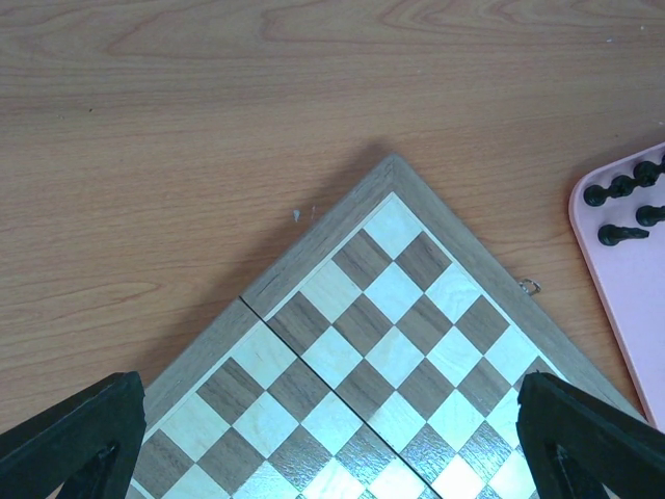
Is it the case that pixel (509, 454) lies farther from the camera than pixel (491, 41)?
nope
Could you tell me how far apart pixel (57, 58) and pixel (115, 56) really are? Report lengths in inches.
Estimated: 1.4 inches.
What is the distance between the camera and pixel (461, 481)? Report lengths in inches.
That's 10.6 inches.
